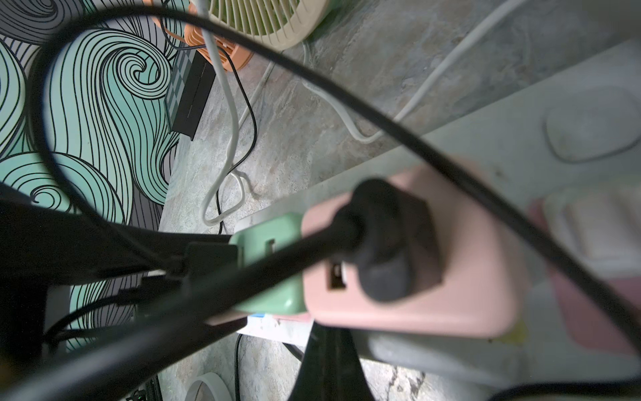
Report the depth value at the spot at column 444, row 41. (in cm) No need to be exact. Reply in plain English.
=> The spot at column 444, row 41 appears at a camera distance of 12 cm.
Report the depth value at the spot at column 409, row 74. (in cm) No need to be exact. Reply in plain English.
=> The spot at column 409, row 74 appears at a camera distance of 13 cm.
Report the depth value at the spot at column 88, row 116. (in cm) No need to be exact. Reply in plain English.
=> The spot at column 88, row 116 appears at a camera distance of 45 cm.
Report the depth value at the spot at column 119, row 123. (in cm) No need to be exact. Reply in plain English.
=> The spot at column 119, row 123 appears at a camera distance of 49 cm.
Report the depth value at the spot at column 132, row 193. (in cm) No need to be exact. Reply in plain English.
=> The spot at column 132, row 193 appears at a camera distance of 52 cm.
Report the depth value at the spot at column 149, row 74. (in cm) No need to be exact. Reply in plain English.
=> The spot at column 149, row 74 appears at a camera distance of 50 cm.
